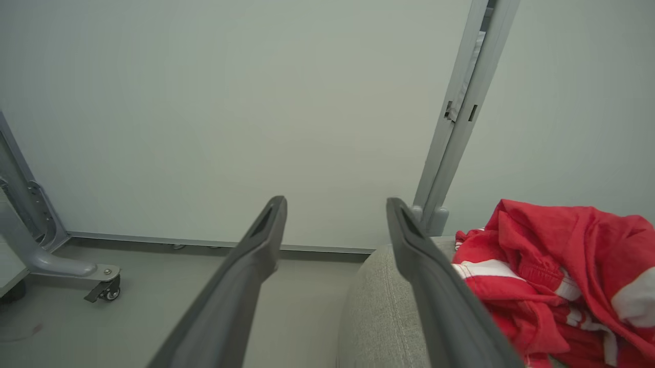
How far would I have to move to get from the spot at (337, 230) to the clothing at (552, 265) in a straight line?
Around 50.6 cm.
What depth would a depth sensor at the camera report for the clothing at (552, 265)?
Around 20.4 cm.
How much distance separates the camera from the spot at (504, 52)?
Around 47.3 cm.
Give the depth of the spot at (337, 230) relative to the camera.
Around 68.1 cm.
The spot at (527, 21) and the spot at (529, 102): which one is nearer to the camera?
The spot at (527, 21).
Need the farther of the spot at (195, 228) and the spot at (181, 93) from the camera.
The spot at (195, 228).
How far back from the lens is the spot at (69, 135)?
Around 53.5 cm.
